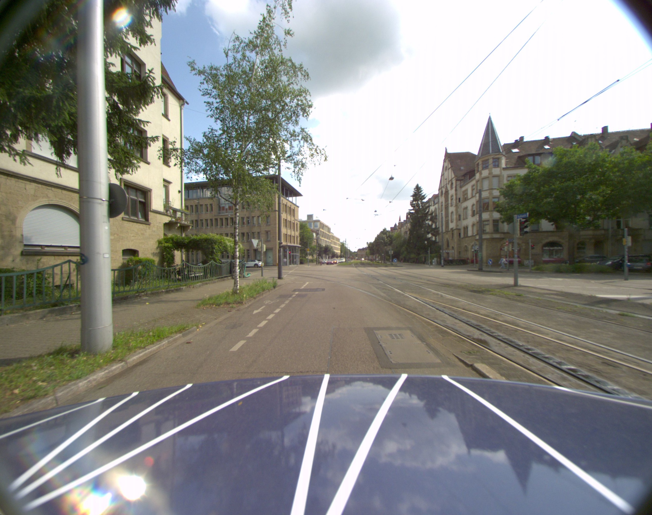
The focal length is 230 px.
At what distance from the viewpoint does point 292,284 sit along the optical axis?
1508 centimetres

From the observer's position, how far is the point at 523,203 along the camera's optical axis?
25490mm

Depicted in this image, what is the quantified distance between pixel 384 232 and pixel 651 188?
37506 mm

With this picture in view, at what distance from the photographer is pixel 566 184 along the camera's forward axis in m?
22.6

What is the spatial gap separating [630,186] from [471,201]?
23500 millimetres

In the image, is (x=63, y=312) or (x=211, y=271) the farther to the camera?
(x=211, y=271)

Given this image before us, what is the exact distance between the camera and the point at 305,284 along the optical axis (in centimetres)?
1474

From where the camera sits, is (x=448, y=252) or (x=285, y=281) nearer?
(x=285, y=281)

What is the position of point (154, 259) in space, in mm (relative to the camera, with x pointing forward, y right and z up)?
(14046, -10634, 13)

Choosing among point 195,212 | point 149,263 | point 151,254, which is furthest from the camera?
point 195,212

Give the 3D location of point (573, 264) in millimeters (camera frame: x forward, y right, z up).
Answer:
(24111, 25906, -458)

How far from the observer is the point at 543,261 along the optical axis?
118ft

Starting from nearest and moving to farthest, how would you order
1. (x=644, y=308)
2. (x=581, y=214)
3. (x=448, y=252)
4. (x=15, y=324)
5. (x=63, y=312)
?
(x=15, y=324), (x=63, y=312), (x=644, y=308), (x=581, y=214), (x=448, y=252)

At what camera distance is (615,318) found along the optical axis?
6.52 m

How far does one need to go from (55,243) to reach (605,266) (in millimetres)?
46623

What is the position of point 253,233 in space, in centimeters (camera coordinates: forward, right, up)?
(4763, -1531, 546)

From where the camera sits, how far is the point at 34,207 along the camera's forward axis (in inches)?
335

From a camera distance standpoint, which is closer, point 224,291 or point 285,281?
point 224,291

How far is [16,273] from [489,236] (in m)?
47.5

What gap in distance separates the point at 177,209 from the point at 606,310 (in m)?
25.1

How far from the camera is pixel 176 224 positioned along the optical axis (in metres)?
17.9

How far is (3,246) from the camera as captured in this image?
7.70 m

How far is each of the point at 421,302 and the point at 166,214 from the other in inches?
646
